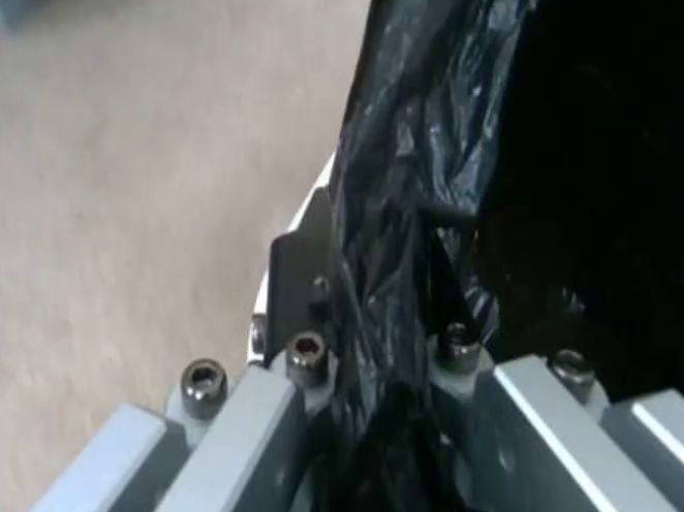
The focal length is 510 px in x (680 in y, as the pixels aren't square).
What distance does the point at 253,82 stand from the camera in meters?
0.587

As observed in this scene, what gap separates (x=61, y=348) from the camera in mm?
442

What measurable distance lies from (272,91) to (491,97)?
0.503 m

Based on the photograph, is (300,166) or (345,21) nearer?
(300,166)

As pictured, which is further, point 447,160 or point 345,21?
point 345,21

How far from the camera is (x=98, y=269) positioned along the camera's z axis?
47.6 centimetres

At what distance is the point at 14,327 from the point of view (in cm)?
44.5

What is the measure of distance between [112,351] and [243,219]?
0.526 ft

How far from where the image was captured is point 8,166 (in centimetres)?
50.8

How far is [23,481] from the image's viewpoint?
0.396m

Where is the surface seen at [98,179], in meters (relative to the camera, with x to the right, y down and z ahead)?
(-0.261, -0.062, 0.515)

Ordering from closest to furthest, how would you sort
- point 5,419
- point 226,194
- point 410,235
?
1. point 410,235
2. point 5,419
3. point 226,194

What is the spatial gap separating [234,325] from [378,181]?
14.90 inches

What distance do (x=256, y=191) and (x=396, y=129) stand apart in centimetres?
43.4

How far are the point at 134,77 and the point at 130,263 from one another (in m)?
0.190

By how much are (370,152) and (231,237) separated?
1.347 ft

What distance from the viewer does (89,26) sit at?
23.34 inches

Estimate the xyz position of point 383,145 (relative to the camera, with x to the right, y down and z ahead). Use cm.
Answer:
(0.9, -1.8, 11.1)

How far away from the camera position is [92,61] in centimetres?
57.4

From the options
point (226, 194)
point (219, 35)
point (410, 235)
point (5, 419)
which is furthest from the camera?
point (219, 35)

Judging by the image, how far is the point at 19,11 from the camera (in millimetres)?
574

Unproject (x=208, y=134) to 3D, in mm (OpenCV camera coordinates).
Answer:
(-150, -102, 553)

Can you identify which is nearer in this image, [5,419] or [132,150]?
[5,419]
